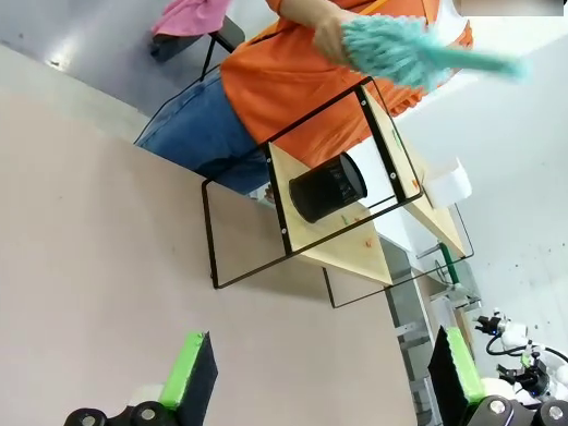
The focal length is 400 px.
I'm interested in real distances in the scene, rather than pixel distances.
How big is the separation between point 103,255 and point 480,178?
10.871ft

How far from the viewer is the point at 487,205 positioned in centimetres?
343.7

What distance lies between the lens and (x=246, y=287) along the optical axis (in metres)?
0.702

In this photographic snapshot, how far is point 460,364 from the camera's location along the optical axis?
10.3 centimetres

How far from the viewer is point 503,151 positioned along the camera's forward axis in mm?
2800

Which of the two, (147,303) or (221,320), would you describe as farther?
(221,320)

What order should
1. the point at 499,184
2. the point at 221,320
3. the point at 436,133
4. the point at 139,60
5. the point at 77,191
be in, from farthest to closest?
the point at 499,184 > the point at 436,133 > the point at 139,60 > the point at 221,320 > the point at 77,191

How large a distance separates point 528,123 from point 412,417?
237.8cm

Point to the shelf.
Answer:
(333, 248)

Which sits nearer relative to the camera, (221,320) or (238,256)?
(221,320)

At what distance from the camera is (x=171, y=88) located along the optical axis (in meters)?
2.348

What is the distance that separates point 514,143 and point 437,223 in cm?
267.9

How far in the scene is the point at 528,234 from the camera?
3.142 metres

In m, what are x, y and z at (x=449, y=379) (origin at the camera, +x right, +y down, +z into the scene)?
(0.051, 0.050, 0.105)

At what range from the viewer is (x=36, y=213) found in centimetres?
41.6

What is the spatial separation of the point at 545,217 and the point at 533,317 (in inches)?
35.73

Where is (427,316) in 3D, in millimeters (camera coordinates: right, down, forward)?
(784, 555, 2000)

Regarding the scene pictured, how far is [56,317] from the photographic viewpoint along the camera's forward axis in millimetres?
383
